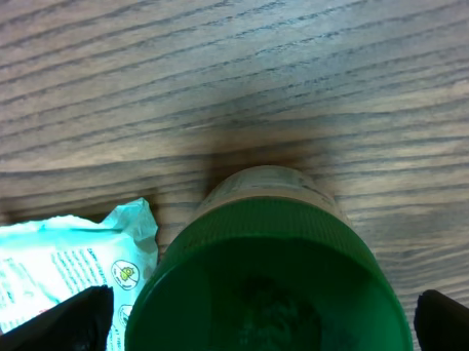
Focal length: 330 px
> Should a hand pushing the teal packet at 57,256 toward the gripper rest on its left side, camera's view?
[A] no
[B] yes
B
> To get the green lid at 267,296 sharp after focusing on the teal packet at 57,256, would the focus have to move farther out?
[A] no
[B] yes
A
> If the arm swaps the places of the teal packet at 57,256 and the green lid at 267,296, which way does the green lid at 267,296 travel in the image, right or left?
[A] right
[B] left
B
